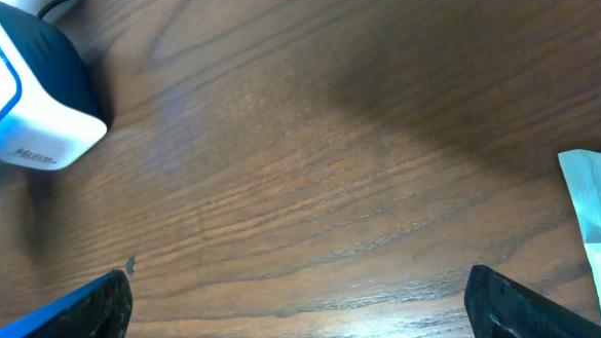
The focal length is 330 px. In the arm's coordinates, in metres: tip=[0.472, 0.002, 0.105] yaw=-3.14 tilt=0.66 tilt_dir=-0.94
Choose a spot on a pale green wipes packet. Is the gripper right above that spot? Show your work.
Pale green wipes packet: at (593, 169)
Where the gripper would land: (373, 251)
Gap right in the picture ≈ 0.101 m
Gap up in the picture ≈ 0.044 m
Picture right, in the arm's axes = (cos(yaw), sin(yaw)) = (cos(-3.14), sin(-3.14)) = (-1.000, -0.002)
Picture up, in the arm's axes = (-sin(yaw), cos(yaw)) = (0.002, -1.000)
Move = gap right × picture right + gap up × picture up = 0.101 × (-1.000, -0.002) + 0.044 × (0.002, -1.000) = (-0.101, -0.044) m
Goal = tip + move = (0.472, 0.002) + (-0.101, -0.044) = (0.371, -0.042) m
Distance to move = √((-0.101)² + (-0.044)²) = 0.110 m
Lined up (within 0.02 m)? 0.110 ≥ 0.02, so no
